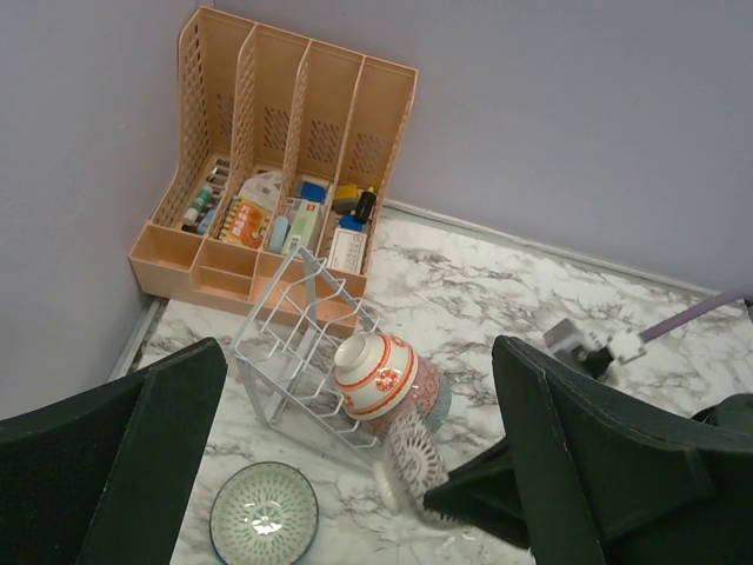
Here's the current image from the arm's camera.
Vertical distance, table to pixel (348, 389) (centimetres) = 15.3
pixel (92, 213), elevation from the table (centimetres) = 20.0
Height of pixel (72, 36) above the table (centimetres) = 36.7
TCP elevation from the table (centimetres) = 51.2
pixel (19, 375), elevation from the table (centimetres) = 15.5
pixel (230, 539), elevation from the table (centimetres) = 4.5
